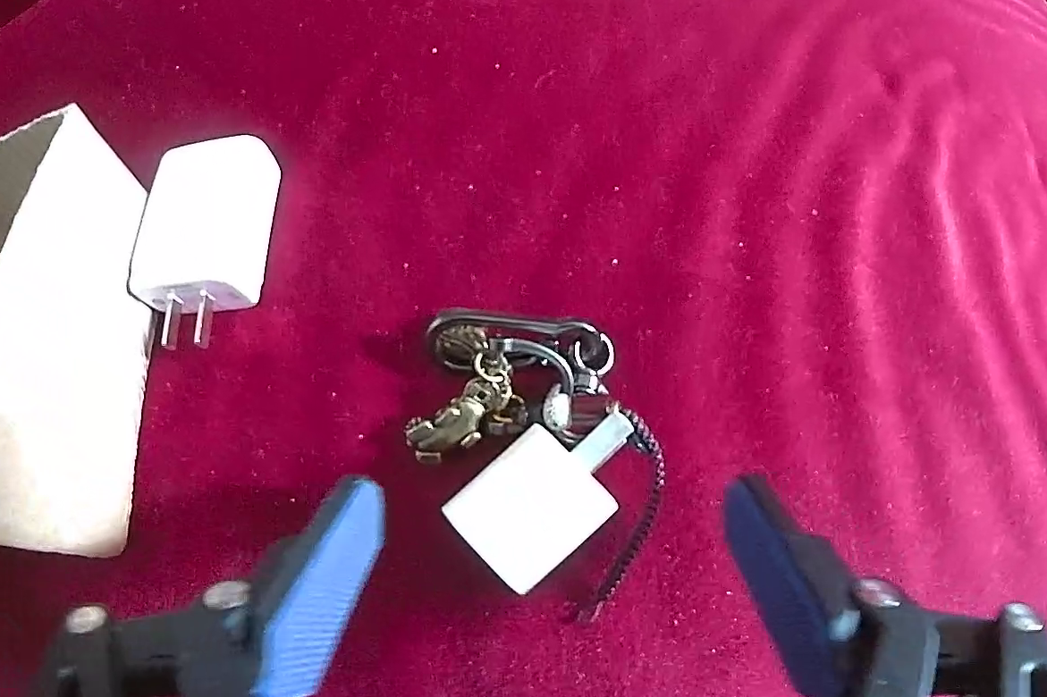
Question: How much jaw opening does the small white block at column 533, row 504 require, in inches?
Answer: 1.2 inches

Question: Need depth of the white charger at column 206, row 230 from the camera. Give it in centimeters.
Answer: 13.9 centimeters

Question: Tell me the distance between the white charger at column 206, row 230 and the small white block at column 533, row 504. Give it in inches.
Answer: 4.8 inches

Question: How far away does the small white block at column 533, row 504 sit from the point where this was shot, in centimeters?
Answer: 11.4 centimeters

